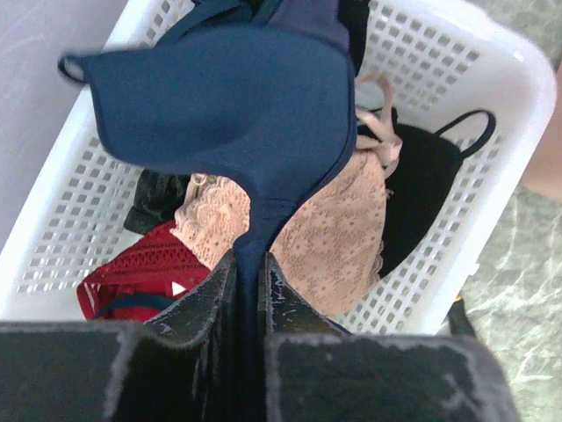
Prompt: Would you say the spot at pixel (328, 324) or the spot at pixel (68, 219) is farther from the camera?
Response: Of the spot at pixel (328, 324) and the spot at pixel (68, 219), the camera is farther from the spot at pixel (68, 219).

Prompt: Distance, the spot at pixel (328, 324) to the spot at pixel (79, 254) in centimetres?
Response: Measured point to point, the spot at pixel (328, 324) and the spot at pixel (79, 254) are 25 centimetres apart.

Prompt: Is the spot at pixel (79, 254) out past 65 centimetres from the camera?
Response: No

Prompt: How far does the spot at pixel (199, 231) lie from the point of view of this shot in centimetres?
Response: The camera is separated from the spot at pixel (199, 231) by 24 centimetres.

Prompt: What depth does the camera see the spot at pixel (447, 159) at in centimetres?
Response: The camera sees the spot at pixel (447, 159) at a depth of 25 centimetres.

